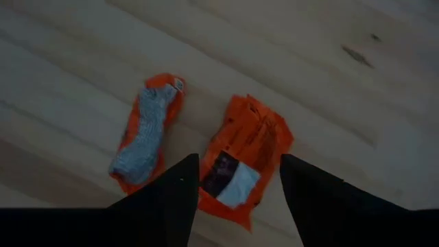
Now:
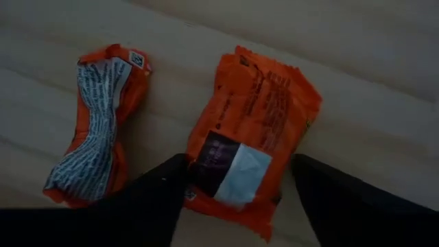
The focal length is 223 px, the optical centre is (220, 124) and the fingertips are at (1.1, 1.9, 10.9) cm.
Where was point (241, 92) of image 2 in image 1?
[247, 129]
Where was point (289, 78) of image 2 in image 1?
[276, 122]
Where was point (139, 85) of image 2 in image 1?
[177, 103]
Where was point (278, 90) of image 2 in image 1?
[270, 131]
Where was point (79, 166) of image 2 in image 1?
[135, 159]
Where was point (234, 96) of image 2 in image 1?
[242, 130]
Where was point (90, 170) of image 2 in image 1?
[143, 163]
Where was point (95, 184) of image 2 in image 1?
[143, 173]
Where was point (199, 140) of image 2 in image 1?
[213, 155]
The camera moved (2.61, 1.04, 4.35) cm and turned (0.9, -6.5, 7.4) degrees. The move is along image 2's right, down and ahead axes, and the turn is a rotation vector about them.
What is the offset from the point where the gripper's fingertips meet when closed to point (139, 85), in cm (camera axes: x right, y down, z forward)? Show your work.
Match in image 1: (177, 103)
Lens distortion: small
Corrected for the turn = (177, 103) rotated by (-0.9, 6.5, -7.4) degrees = (201, 111)
Parallax in x = 201 - 139 = 62 px
Pixels from centre = 201 - 220 = -19 px
Depth = (focal length * move right - pixels from centre * move ahead) / parallax = (223 * 2.61 - (-19) * 4.35) / 62 = (582.03 - (-82.65)) / 62 = 664.68 / 62 = 10.7 cm
Right of the camera = (x - centre x) * depth / focal length = (139 - 220) * 10.7 / 223 = -3.9 cm
Down from the camera = (y - centre y) * depth / focal length = (85 - 124) * 10.7 / 223 = -1.9 cm
From the fingertips = (right, down, depth) - fingertips = (-3.9, -1.9, 10.7) - (1.1, 1.9, 10.9) = (-5.0, -3.8, -0.2) cm
If I closed now, would that point be between the fingertips? no
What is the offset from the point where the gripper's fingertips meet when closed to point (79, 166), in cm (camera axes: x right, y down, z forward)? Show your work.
Match in image 1: (135, 159)
Lens distortion: small
Corrected for the turn = (135, 159) rotated by (-0.9, 6.5, -7.4) degrees = (168, 170)
Parallax in x = 168 - 79 = 89 px
Pixels from centre = 168 - 220 = -52 px
Depth = (focal length * move right - pixels from centre * move ahead) / parallax = (223 * 2.61 - (-52) * 4.35) / 89 = (582.03 - (-226.2)) / 89 = 808.23 / 89 = 9.1 cm
Right of the camera = (x - centre x) * depth / focal length = (79 - 220) * 9.1 / 223 = -5.8 cm
Down from the camera = (y - centre y) * depth / focal length = (166 - 124) * 9.1 / 223 = 1.7 cm
From the fingertips = (right, down, depth) - fingertips = (-5.8, 1.7, 9.1) - (1.1, 1.9, 10.9) = (-6.9, -0.2, -1.8) cm
If I closed now, would that point be between the fingertips? no
